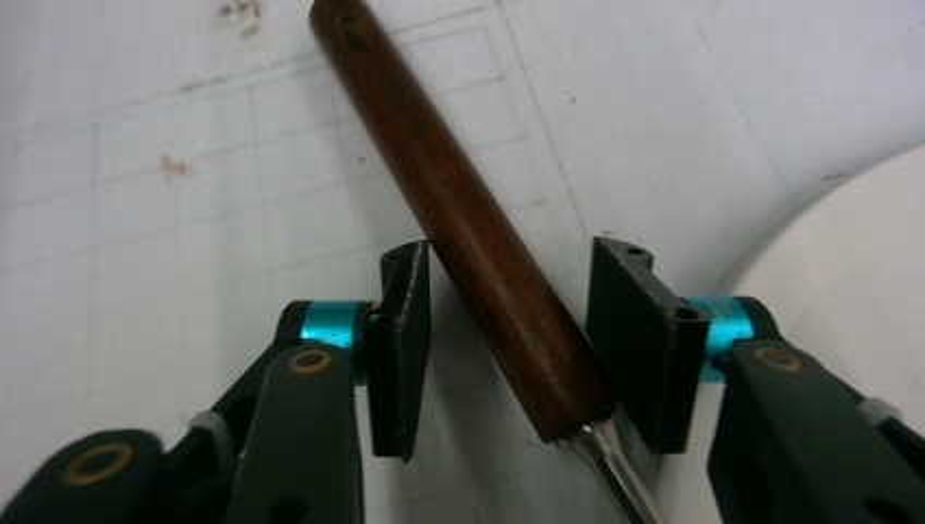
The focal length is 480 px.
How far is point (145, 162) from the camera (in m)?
0.131
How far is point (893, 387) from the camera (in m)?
0.087
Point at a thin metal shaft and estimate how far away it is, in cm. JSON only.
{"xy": [596, 442], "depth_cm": 9.3}
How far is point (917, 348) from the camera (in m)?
0.089
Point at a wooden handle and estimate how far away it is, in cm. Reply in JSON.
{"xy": [544, 356], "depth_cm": 9.2}
